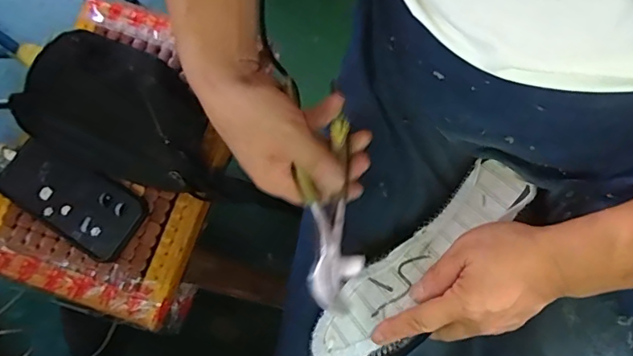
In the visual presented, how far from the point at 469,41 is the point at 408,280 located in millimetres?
200

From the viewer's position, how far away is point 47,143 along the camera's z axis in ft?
1.997

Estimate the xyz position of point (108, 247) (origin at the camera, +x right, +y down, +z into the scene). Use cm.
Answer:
(-21.9, 7.7, 57.3)

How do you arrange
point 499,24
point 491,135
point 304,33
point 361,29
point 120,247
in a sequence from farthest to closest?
point 304,33
point 120,247
point 361,29
point 491,135
point 499,24

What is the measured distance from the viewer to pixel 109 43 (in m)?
0.600

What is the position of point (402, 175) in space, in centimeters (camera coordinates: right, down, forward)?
(8.2, -0.2, 43.5)

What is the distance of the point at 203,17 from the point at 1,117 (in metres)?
1.115

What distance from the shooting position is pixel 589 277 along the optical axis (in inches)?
12.03

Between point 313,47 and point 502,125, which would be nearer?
point 502,125

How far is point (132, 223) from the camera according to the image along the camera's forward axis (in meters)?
0.577

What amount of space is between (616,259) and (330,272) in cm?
21.4

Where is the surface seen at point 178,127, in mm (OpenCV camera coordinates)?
(-141, -53, 550)

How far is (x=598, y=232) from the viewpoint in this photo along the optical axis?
0.306m

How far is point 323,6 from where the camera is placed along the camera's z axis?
1.178 m

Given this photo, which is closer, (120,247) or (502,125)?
(502,125)

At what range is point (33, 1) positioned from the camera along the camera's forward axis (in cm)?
143.0

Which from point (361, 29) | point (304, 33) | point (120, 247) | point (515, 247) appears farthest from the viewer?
point (304, 33)

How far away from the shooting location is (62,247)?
0.601 m

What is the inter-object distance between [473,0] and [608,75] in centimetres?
8.9

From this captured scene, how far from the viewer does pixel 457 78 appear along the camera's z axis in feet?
1.062

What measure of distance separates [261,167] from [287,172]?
2.0 cm

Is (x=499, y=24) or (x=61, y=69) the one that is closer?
(x=499, y=24)

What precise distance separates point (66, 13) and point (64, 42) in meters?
0.899
